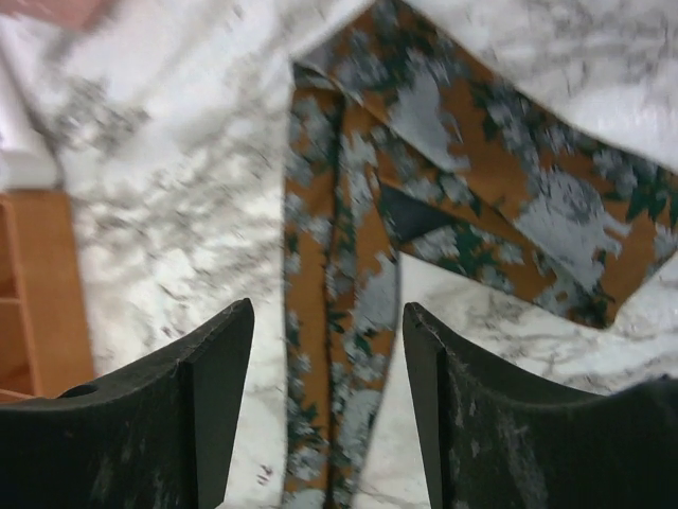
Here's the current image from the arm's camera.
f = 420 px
Seen from the camera, of point column 293, row 406 and point column 642, row 363 the further one is point column 293, row 406.
Looking at point column 368, row 146 and point column 252, row 214, the camera sits closer to point column 368, row 146.
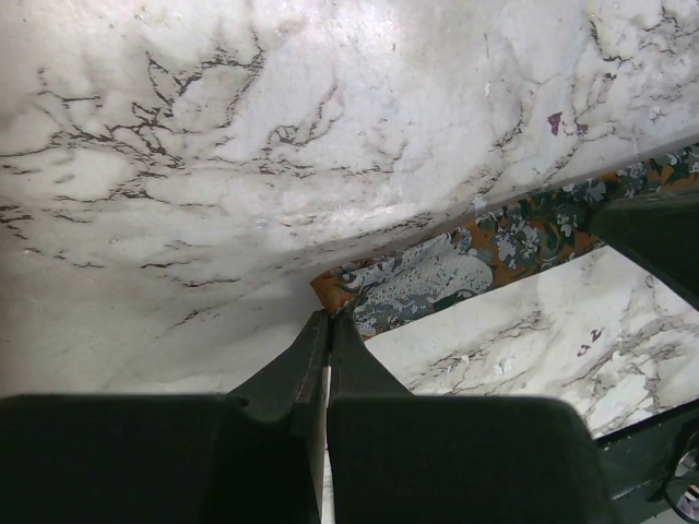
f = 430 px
Seen from the camera, of point column 165, row 200 and point column 606, row 287 the further one is point column 606, row 287.
Looking at point column 92, row 141 and point column 606, row 258, the camera sits closer to point column 92, row 141.
